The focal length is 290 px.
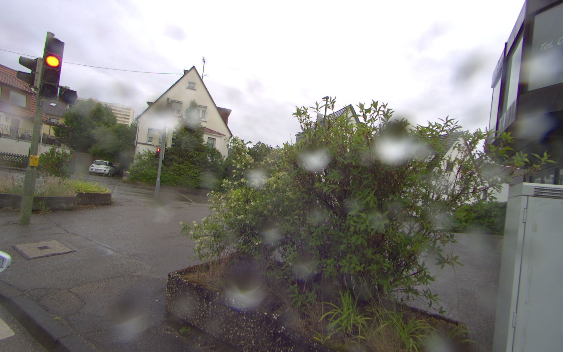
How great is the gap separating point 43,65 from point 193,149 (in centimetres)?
1996

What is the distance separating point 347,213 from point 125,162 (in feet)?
112

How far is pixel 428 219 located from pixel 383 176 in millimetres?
660

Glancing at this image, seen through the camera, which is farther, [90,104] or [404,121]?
[90,104]

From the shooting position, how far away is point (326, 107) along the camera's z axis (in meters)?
2.41

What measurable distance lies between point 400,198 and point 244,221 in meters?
7.34

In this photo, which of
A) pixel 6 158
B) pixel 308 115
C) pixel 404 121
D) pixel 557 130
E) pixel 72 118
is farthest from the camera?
pixel 72 118

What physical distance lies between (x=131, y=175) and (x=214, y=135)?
8127 millimetres

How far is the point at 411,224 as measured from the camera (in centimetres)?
206

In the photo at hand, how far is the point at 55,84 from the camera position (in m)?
5.36

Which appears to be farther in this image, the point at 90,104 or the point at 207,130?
the point at 90,104

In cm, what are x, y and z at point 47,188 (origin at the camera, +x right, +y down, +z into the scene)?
(-572, 11, 703)

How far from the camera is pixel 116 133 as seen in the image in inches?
1174

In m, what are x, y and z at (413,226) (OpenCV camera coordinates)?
(1.04, 0.33, 2.30)

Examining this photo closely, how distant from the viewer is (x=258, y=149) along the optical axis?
132ft

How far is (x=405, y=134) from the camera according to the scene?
2.27m

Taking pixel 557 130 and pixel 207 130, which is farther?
pixel 207 130

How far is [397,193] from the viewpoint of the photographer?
6.67ft

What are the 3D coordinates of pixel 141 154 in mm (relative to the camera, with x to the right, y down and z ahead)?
(-12792, -2564, 26119)

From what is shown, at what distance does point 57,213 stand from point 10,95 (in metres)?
29.7

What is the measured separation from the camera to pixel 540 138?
25.6 feet

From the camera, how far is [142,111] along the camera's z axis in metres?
25.7

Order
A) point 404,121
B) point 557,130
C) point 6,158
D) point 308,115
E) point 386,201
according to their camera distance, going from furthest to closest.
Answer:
point 6,158, point 557,130, point 308,115, point 404,121, point 386,201
